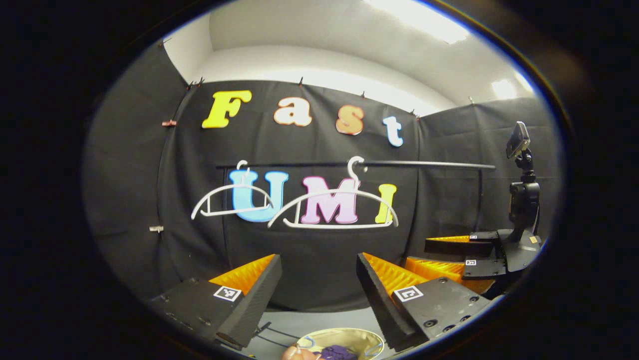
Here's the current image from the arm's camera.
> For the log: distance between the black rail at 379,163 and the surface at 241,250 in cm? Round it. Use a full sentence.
The black rail at 379,163 and the surface at 241,250 are 81cm apart.
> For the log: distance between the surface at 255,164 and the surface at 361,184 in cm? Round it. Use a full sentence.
The surface at 255,164 and the surface at 361,184 are 63cm apart.
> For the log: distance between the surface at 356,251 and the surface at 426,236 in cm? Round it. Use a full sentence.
The surface at 356,251 and the surface at 426,236 are 47cm apart.
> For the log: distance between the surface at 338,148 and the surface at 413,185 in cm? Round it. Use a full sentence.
The surface at 338,148 and the surface at 413,185 are 59cm apart.
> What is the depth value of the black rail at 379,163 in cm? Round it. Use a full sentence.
The camera sees the black rail at 379,163 at a depth of 35cm.
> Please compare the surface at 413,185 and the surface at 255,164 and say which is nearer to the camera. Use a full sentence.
The surface at 413,185 and the surface at 255,164 differ in depth, and the closer of them is the surface at 255,164.
